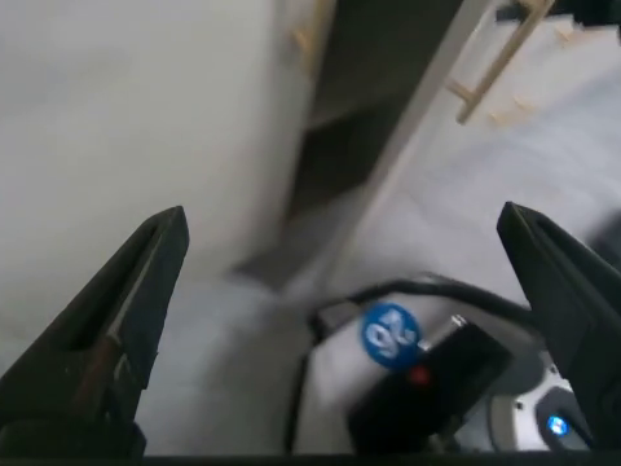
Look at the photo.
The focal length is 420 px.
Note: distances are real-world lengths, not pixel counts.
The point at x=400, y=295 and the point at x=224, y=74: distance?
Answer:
0.437 metres.
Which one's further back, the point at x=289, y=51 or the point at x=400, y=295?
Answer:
The point at x=400, y=295.
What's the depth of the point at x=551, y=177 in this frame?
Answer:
1.045 metres.
